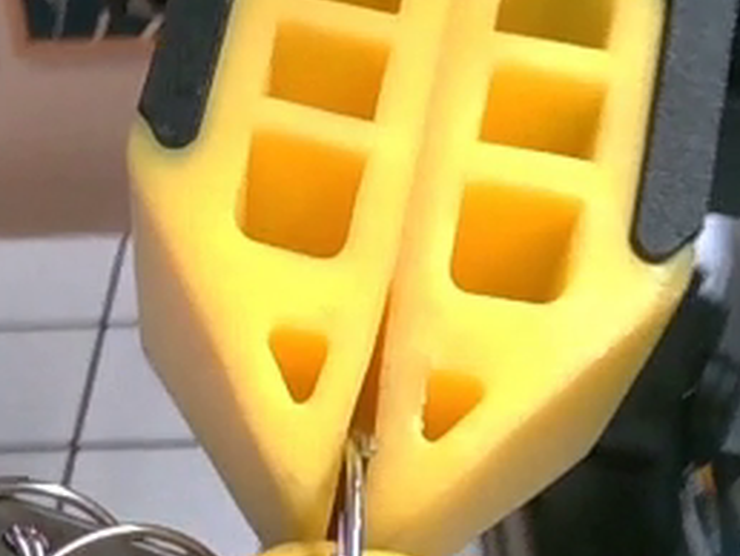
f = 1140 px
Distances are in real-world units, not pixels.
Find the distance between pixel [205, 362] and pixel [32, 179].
71.7 centimeters.
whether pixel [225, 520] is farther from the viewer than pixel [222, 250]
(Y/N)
Y.
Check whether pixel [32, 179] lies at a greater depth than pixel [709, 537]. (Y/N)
Y.
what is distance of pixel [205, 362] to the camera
9.8 centimeters.
